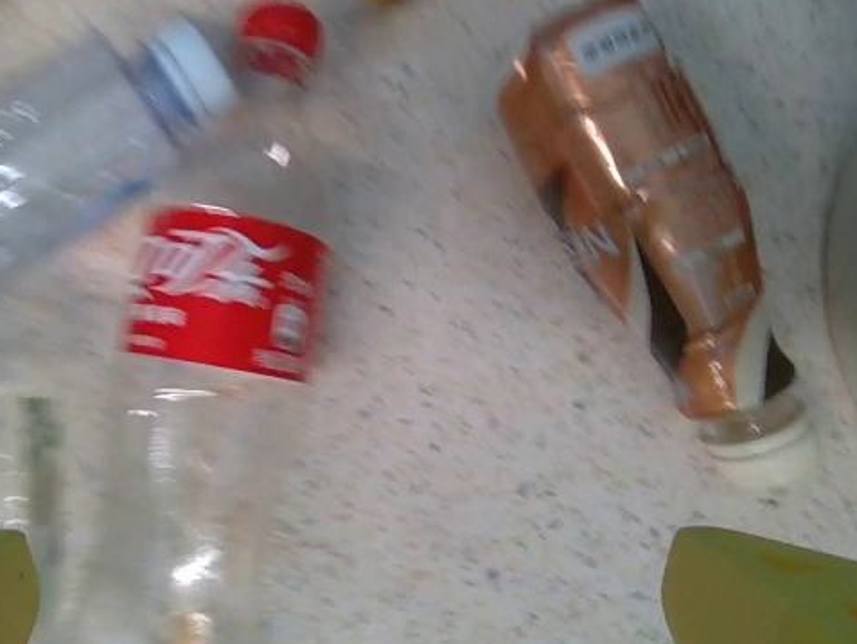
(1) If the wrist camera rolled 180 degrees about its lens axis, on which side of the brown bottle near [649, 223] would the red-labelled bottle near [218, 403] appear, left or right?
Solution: right
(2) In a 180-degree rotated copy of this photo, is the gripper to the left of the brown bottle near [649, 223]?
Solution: no
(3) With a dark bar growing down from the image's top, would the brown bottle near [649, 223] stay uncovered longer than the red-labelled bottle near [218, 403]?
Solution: no
